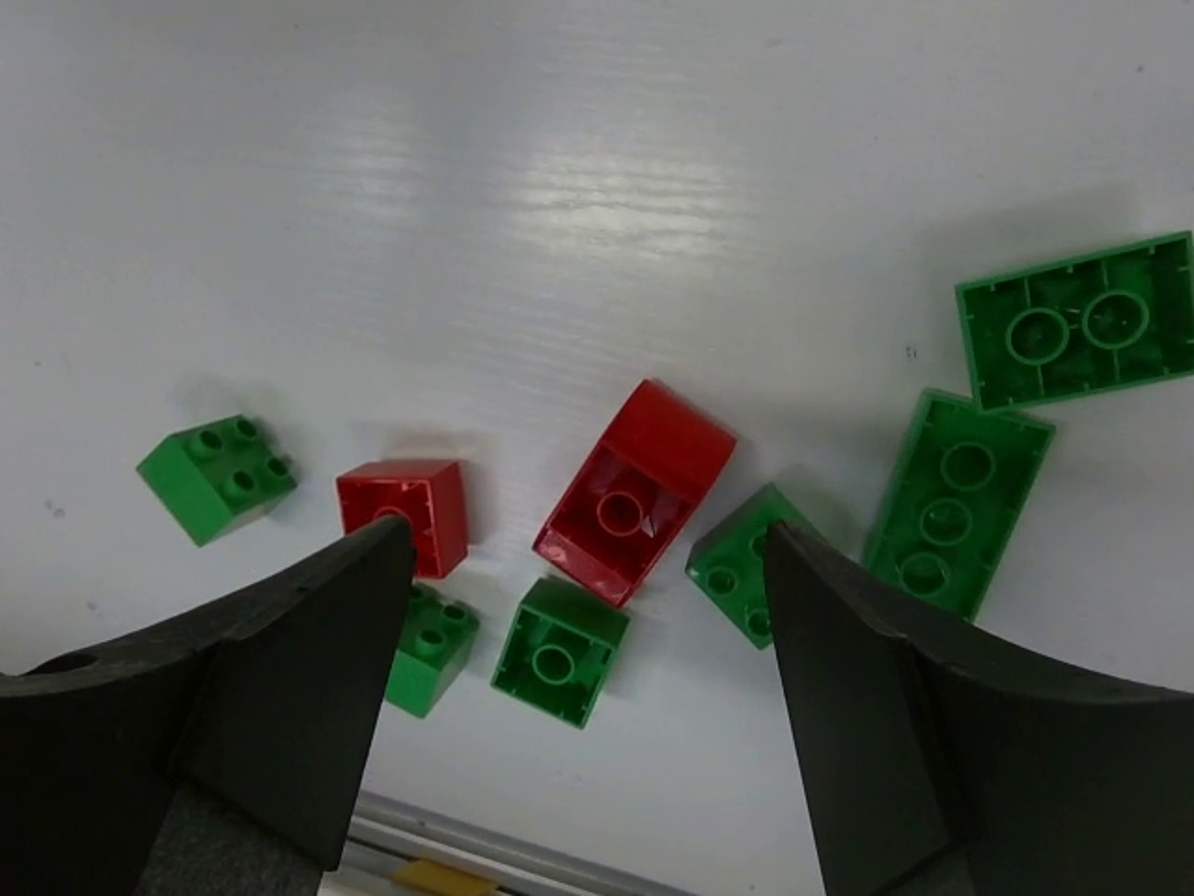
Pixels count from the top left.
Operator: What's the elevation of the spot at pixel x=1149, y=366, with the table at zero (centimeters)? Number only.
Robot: 1.9
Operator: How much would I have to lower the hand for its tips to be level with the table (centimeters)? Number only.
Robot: 7.1
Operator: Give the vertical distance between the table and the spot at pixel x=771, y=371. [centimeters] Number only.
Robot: 0.0
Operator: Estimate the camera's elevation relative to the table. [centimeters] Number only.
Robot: 20.6
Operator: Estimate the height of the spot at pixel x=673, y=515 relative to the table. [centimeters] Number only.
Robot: 1.5
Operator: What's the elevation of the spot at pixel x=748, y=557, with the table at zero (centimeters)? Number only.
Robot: 1.9
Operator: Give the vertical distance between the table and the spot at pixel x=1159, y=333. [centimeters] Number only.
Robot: 1.8
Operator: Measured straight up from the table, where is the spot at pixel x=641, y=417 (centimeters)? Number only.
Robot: 1.5
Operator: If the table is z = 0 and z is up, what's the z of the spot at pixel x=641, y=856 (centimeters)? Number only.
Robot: 0.0
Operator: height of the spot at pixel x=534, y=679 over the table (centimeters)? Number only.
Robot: 1.7
